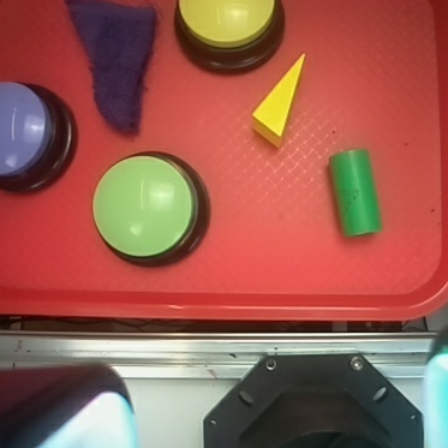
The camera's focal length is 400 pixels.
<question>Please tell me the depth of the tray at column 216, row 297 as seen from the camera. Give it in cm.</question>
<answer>30.1 cm.</answer>
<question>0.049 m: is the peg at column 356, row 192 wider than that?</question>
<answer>No</answer>
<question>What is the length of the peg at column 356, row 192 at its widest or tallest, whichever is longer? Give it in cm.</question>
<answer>It's 6.2 cm long.</answer>
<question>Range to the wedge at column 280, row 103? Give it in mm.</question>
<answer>Approximately 279 mm.</answer>
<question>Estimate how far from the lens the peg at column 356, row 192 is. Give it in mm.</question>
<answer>About 283 mm from the camera.</answer>
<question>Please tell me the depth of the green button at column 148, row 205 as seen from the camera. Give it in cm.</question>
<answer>27.0 cm from the camera.</answer>
